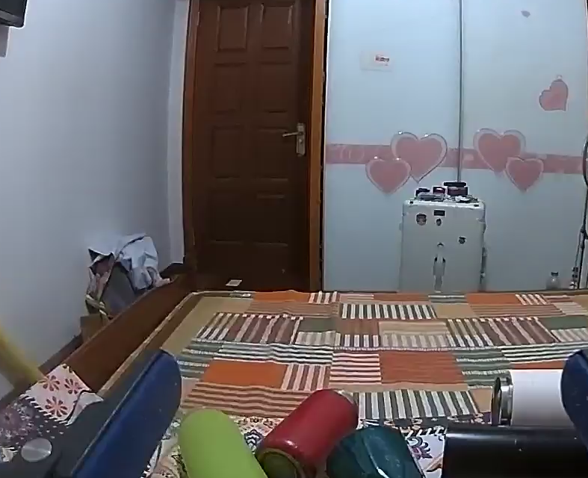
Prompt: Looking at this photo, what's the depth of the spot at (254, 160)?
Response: Approximately 2.89m.

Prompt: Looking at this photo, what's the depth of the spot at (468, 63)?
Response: Depth: 2.10m.

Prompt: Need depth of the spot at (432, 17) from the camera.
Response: It's roughly 2.08m from the lens.

